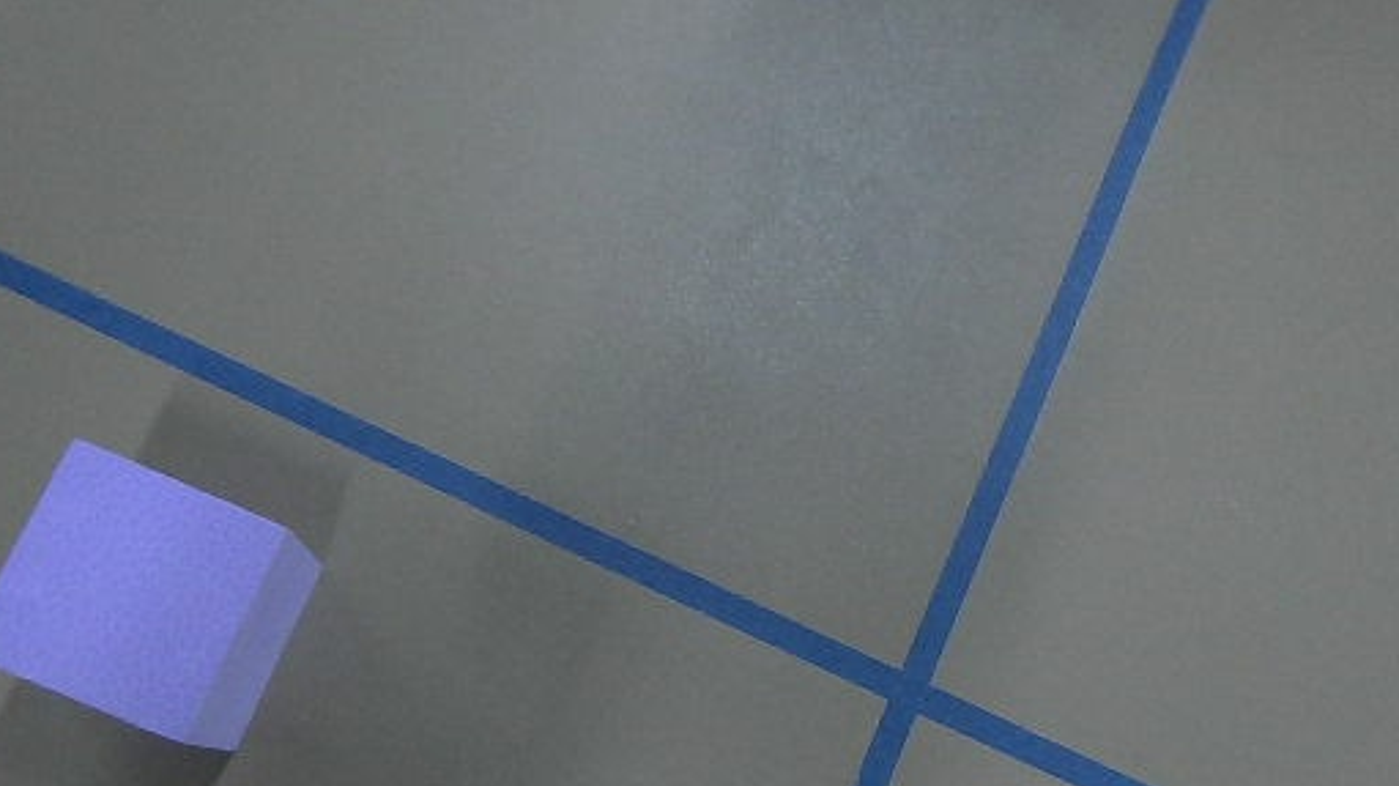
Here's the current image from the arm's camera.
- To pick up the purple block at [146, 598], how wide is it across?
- 7.4 cm
